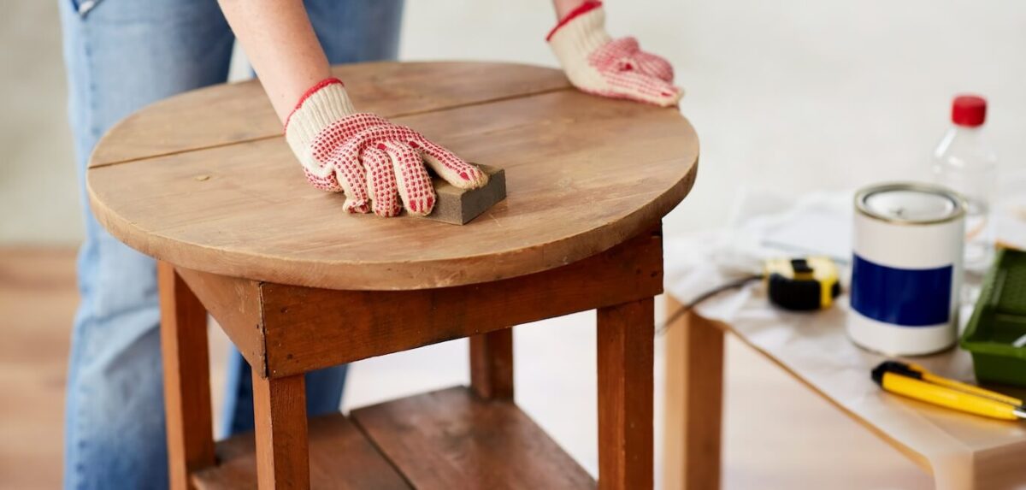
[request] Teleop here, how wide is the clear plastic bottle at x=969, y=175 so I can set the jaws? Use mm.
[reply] 66 millimeters
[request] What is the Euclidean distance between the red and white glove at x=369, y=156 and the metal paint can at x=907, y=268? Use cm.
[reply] 54.6 centimeters
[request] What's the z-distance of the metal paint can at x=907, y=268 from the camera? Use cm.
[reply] 178.4 centimeters
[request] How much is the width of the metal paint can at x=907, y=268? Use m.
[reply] 0.101 meters
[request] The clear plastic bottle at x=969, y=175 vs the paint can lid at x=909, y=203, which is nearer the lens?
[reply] the paint can lid
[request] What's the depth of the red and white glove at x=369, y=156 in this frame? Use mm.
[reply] 1533 millimeters
